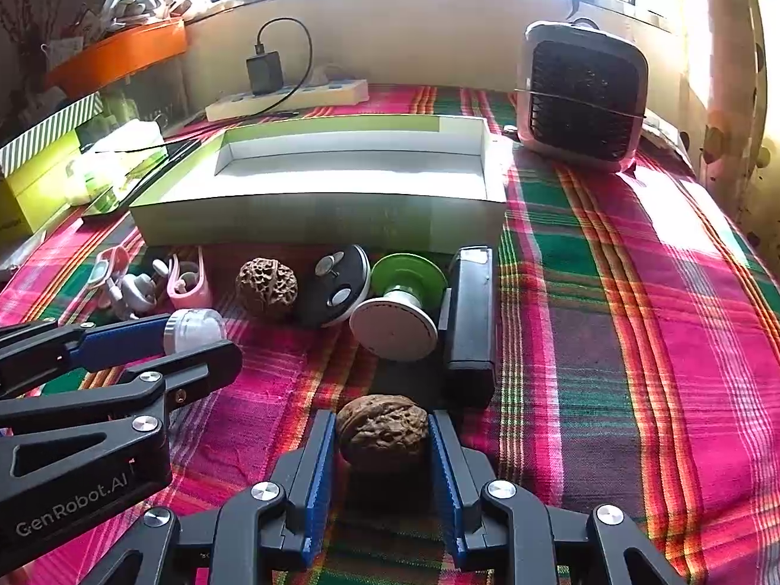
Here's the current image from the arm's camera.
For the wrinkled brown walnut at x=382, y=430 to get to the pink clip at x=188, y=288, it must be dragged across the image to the left.
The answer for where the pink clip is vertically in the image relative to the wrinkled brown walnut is up.
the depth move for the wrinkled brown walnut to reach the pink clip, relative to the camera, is farther
